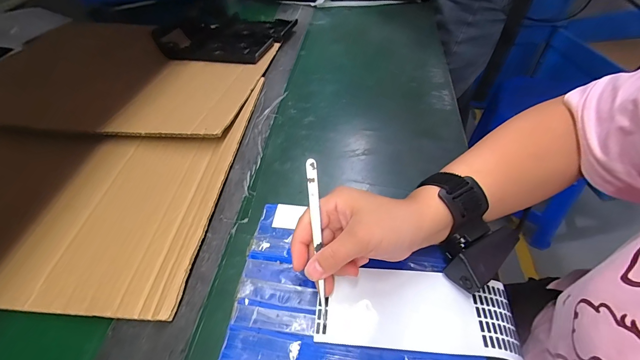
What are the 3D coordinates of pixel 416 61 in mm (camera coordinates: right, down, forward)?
(172, -211, 558)

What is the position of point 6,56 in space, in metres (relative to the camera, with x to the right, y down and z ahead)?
(-0.628, -0.248, 0.625)

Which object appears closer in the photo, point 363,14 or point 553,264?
point 363,14

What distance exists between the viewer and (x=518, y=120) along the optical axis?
30.4 cm

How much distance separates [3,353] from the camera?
28.2 centimetres

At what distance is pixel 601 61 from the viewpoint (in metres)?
1.278

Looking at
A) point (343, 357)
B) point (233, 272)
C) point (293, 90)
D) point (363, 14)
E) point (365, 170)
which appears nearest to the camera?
point (343, 357)

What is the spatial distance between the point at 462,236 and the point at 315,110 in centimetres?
27.6

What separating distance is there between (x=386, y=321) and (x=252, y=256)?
134 millimetres

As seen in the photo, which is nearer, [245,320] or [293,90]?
[245,320]

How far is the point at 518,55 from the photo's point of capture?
1.473 m

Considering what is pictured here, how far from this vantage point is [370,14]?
2.340ft

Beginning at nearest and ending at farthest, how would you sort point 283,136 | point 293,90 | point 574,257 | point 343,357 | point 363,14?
point 343,357 < point 283,136 < point 293,90 < point 363,14 < point 574,257

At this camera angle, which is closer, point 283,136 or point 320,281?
point 320,281

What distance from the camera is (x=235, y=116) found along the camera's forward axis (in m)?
0.428

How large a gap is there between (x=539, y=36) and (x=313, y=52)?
1342 millimetres

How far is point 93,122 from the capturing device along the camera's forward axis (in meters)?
0.646

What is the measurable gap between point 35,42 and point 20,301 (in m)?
0.626

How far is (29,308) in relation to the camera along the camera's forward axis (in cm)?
29.3

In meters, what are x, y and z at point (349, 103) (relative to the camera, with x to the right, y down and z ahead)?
(0.045, -0.116, 0.472)

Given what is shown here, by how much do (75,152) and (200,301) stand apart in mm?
331

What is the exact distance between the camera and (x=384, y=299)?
268 mm

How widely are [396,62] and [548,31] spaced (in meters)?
1.246
